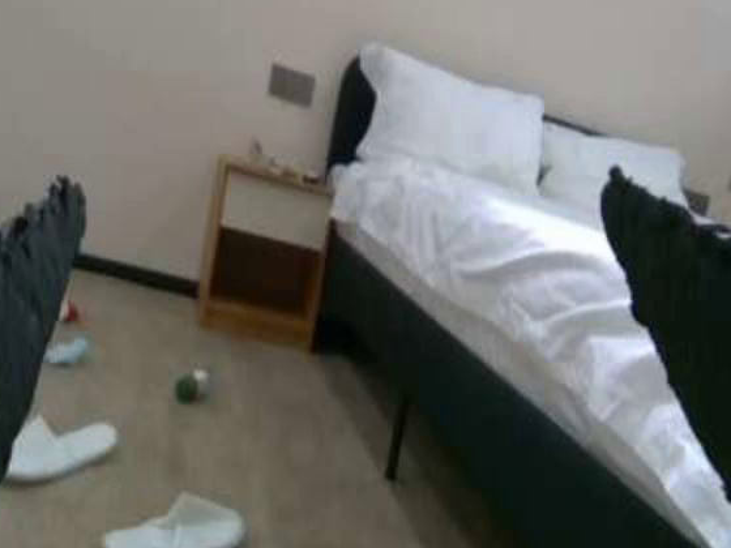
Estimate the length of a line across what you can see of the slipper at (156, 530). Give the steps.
Real size ≈ 24.8 cm
Opposite edges: (103, 537), (242, 520)
Apparent size = √((242 − 103)² + (537 − 520)²) = 140 px
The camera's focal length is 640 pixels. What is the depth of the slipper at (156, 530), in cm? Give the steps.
Distance from the camera = focal length × real size ÷ apparent size = 640 × 24.8 ÷ 140 = 113.4 cm
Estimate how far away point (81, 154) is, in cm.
236.3
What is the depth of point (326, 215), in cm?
222.6
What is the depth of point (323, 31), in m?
2.491
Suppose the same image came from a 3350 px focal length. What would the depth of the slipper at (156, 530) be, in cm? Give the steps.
Distance from the camera = focal length × real size ÷ apparent size = 3350 × 24.8 ÷ 140 = 593.4 cm
